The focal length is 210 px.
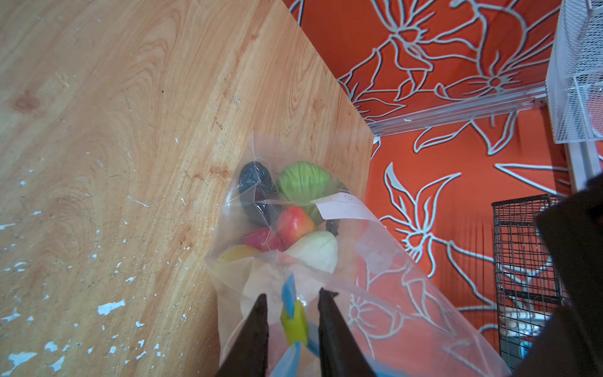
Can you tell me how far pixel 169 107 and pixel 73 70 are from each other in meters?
0.078

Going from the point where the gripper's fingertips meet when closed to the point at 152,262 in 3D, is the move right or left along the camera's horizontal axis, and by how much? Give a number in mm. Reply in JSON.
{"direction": "left", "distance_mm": 150}

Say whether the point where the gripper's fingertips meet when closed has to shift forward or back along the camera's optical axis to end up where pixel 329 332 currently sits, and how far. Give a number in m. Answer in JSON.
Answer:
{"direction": "back", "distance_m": 0.024}

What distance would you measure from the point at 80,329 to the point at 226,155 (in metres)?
0.213

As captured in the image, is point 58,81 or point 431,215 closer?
point 58,81

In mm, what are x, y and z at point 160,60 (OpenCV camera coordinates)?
(-151, -128, 239)

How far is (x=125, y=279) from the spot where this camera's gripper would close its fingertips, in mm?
206

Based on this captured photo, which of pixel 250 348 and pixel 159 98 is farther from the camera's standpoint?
pixel 159 98

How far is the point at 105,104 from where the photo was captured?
20.3cm

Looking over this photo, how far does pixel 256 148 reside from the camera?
0.332 meters

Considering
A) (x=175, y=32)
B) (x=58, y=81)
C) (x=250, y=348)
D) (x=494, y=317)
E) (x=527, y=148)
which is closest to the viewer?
(x=250, y=348)

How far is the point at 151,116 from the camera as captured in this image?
231mm

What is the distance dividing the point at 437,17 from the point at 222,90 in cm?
42.3

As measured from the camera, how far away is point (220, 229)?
28.3 cm

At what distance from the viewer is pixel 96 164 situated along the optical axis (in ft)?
0.645

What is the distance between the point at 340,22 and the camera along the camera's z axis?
1.479ft

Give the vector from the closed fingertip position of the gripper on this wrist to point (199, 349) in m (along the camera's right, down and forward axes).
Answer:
(-0.114, 0.141, 0.163)

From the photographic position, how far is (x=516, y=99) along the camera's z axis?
0.475 m

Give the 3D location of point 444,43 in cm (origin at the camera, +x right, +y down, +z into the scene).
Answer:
(31.1, -26.7, 43.6)

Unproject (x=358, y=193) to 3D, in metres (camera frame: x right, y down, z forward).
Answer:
(0.175, 0.031, 0.578)

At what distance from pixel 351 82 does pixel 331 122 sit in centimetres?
17.0

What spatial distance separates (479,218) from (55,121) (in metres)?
0.674

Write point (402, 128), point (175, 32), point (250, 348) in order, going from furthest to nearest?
point (402, 128), point (175, 32), point (250, 348)

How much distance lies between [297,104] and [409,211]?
15.39 inches

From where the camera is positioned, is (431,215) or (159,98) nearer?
(159,98)

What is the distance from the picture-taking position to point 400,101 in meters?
0.595

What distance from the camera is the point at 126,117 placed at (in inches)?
8.45
